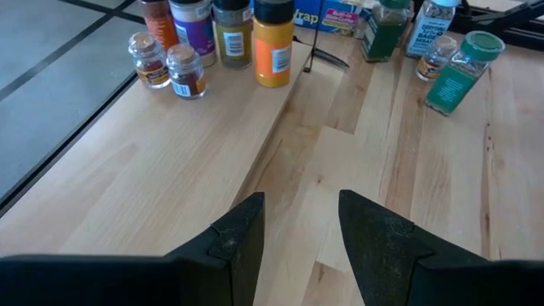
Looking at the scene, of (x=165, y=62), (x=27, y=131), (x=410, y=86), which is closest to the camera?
(x=165, y=62)

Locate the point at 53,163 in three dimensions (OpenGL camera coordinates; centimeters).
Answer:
(-23.6, -1.1, -29.8)

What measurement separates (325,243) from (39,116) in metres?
1.719

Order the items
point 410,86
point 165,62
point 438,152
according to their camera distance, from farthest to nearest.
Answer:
point 410,86
point 438,152
point 165,62

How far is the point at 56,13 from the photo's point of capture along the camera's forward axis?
1.969 meters

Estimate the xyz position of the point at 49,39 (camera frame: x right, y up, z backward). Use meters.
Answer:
(-1.445, 0.735, -1.801)

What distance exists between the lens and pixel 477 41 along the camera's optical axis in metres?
0.334

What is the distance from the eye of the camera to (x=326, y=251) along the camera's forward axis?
294mm

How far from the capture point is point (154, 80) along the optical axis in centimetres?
35.0

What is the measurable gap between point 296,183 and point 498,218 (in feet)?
0.787

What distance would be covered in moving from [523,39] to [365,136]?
1.311 ft

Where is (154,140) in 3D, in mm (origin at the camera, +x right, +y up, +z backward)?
(-133, 15, -315)

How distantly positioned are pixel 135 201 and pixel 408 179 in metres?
0.315

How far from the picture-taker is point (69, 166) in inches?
11.53

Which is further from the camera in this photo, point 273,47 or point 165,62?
point 165,62

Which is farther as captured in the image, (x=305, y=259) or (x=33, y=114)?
(x=33, y=114)

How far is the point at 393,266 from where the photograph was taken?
6.6 cm

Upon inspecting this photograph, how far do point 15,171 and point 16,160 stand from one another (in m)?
0.063

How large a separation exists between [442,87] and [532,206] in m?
0.182

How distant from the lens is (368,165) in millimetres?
357

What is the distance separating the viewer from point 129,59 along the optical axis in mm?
1698

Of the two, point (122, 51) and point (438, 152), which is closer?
point (438, 152)

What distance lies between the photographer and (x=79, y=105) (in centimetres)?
148.0
